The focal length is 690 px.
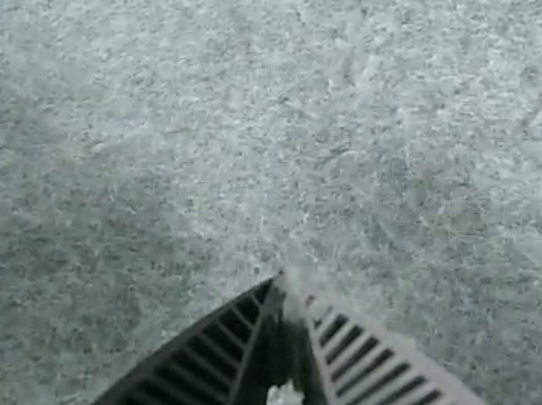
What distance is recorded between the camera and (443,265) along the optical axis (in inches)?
8.34

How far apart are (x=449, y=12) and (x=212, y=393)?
7.75 inches

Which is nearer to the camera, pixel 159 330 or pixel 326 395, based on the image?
pixel 326 395

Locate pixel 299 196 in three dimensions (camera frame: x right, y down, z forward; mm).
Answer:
(9, -2, 226)

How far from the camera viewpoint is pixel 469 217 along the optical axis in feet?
0.714

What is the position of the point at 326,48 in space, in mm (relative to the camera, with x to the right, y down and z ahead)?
(20, -57, 251)

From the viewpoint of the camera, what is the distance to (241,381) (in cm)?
10.5

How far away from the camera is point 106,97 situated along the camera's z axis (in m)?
0.249

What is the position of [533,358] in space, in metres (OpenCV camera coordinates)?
(0.076, 0.045, 0.198)

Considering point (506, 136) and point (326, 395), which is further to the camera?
point (506, 136)

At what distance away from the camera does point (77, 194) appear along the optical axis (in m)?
0.233

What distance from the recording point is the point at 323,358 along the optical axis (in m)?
0.107

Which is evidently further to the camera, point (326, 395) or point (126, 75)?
point (126, 75)

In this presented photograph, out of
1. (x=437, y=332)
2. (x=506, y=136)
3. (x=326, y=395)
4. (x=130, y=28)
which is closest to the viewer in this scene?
(x=326, y=395)

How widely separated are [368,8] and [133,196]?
0.111m

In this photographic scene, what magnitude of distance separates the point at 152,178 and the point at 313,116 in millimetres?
58

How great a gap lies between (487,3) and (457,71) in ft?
0.112

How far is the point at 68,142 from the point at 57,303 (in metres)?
0.057

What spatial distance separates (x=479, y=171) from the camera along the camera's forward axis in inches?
8.82

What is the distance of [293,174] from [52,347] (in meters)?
0.091

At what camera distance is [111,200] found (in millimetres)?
231

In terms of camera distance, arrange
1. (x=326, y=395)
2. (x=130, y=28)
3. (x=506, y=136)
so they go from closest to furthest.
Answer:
(x=326, y=395), (x=506, y=136), (x=130, y=28)

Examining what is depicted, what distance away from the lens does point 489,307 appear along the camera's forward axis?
8.07 inches
